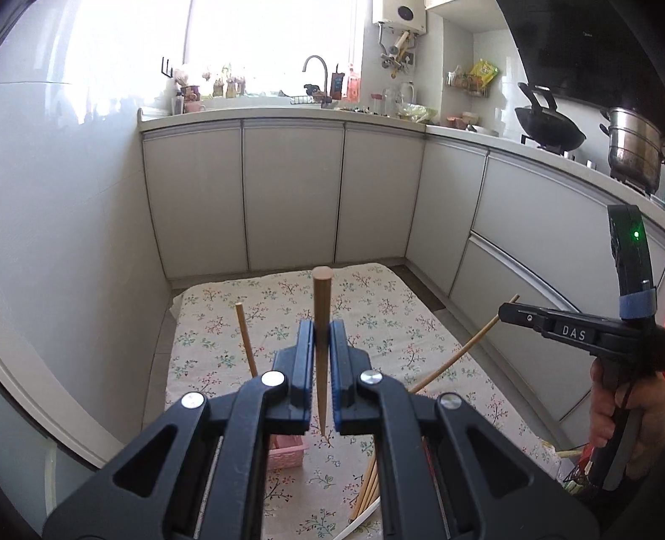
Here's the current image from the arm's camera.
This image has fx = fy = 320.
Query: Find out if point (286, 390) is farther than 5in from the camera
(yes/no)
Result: no
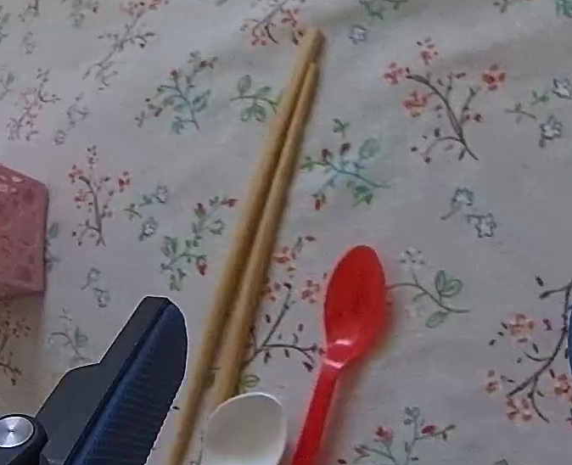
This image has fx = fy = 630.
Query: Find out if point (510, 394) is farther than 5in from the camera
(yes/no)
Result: yes
